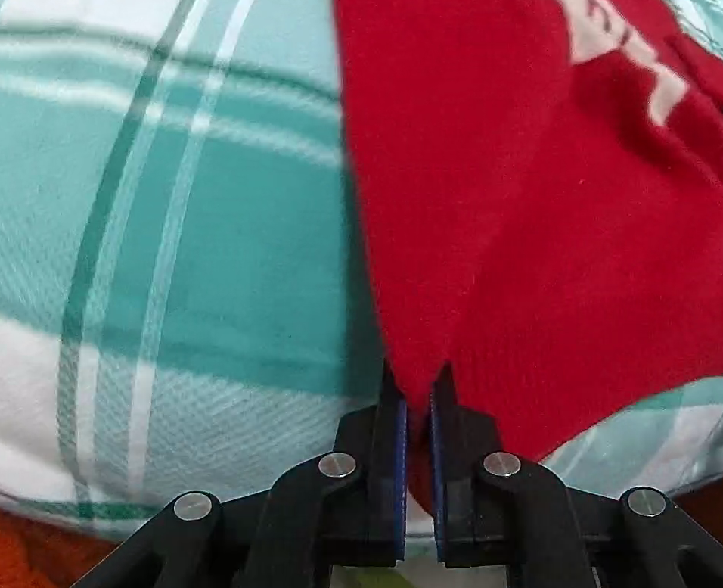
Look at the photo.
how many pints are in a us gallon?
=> 8 pints
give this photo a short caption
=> gripper pinching red fabric over plaid cloth
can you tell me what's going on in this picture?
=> a black gripper is pinching the edge of a red piece of fabric with pale markings, which is lying on a teal and white plaid cloth.
Estimate depth: pixel column 192, row 396. [mm] A rough figure will do.
=> 129
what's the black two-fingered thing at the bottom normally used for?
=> gripping and picking things up
